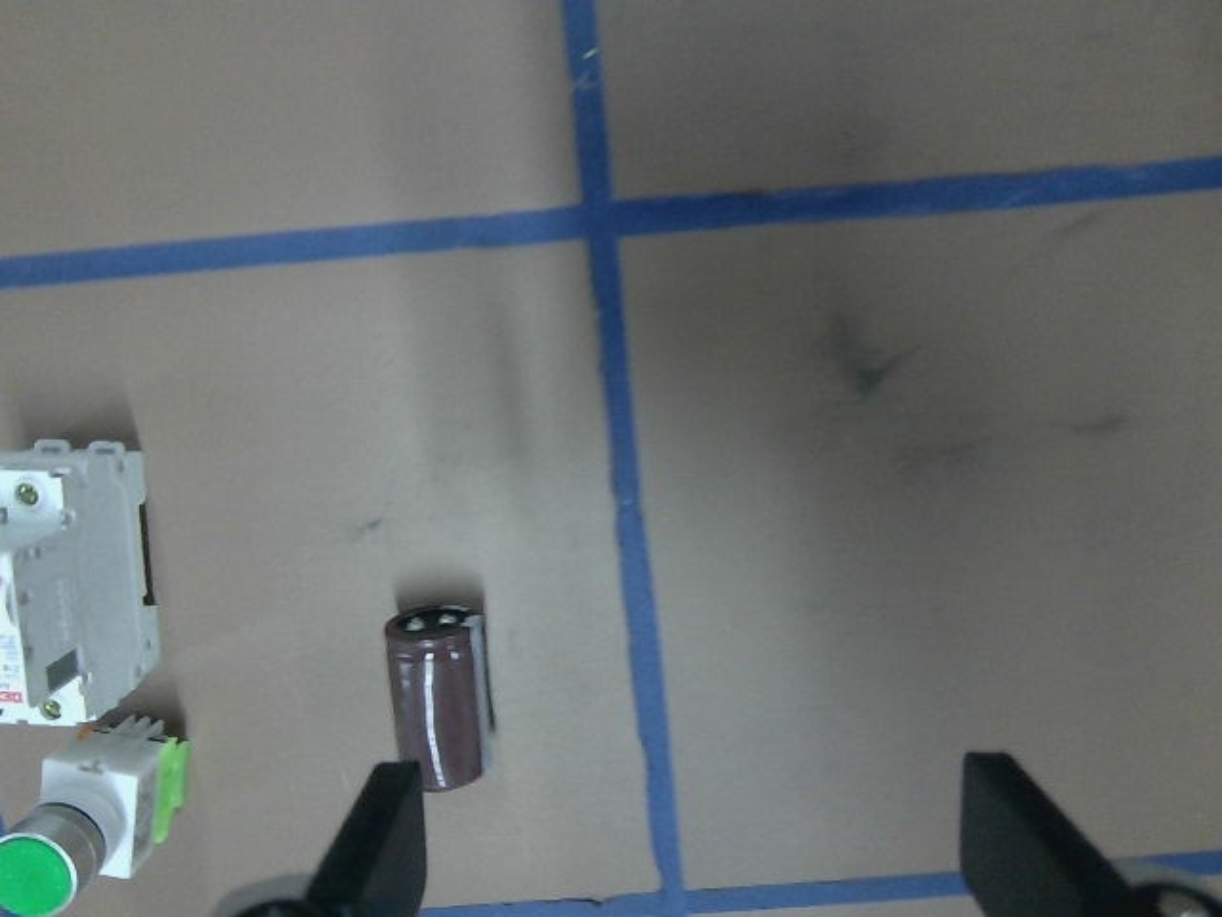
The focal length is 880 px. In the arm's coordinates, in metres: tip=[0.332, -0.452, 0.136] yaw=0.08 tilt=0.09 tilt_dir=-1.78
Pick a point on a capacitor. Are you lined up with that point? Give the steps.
Capacitor: at (434, 644)
Spot straight below the gripper: (664, 562)
Gap right in the image ~ -0.071 m
Gap up in the image ~ -0.017 m
Image right, in the arm's axes = (cos(yaw), sin(yaw)) = (cos(0.08), sin(0.08)) = (0.997, 0.080)
Image up, in the arm's axes = (-sin(yaw), cos(yaw)) = (-0.080, 0.997)
Move = gap right * image right + gap up * image up = -0.071 * (0.997, 0.080) + (-0.017) * (-0.080, 0.997) = (-0.069, -0.023) m
Target = tip + move = (0.332, -0.452) + (-0.069, -0.023) = (0.263, -0.475) m
Distance to move = sqrt((-0.069)**2 + (-0.023)**2) = 0.073 m
Lined up (within 0.02 m)? 0.073 >= 0.02, so no
